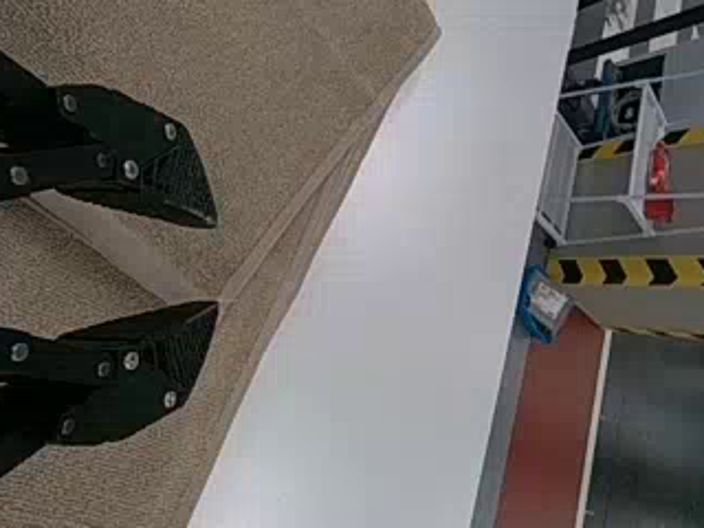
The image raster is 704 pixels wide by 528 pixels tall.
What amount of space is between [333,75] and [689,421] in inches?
194.46

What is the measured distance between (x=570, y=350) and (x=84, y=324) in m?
2.588

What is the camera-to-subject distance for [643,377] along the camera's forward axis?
318.3 centimetres

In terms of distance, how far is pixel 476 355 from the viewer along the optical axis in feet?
1.522

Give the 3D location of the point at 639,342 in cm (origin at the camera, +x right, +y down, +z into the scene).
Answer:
(195.5, 53.2, 312.3)

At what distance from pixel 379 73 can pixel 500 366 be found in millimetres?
316

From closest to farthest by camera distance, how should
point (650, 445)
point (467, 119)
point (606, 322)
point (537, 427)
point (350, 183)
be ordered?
point (350, 183), point (467, 119), point (537, 427), point (606, 322), point (650, 445)

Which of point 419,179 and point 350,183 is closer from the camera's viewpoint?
point 350,183

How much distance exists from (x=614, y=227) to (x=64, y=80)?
223.5 cm

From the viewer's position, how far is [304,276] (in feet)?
1.058

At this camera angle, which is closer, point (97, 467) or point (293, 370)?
point (97, 467)

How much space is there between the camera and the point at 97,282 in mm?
245

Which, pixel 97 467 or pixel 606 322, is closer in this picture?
pixel 97 467

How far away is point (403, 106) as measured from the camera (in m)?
0.398

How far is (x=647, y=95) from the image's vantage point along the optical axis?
183.4 centimetres

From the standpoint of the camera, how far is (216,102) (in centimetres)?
27.4

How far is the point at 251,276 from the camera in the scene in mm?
287

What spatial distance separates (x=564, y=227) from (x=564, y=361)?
2.333 ft

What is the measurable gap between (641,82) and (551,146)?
1.402 feet

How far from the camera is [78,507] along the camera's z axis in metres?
0.236

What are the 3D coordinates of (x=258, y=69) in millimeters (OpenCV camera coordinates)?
(-56, -117, 290)

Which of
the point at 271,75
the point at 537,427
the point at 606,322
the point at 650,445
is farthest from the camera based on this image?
the point at 650,445

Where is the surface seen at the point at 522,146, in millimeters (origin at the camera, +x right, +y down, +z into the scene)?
(193, -133, 528)
